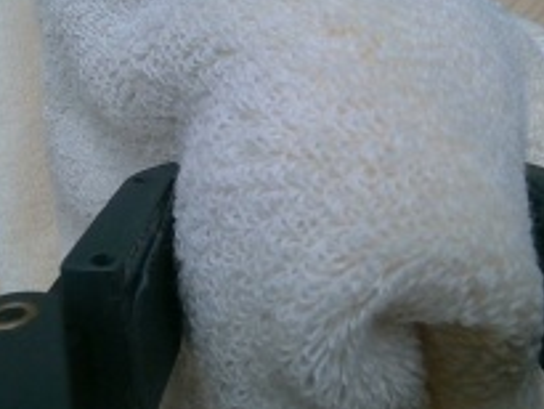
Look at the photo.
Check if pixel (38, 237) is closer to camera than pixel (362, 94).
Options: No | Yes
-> No
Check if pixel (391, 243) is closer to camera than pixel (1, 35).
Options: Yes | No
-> Yes
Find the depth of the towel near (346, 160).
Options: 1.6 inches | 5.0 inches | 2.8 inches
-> 2.8 inches
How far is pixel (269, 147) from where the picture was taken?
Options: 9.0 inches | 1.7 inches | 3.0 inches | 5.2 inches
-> 3.0 inches
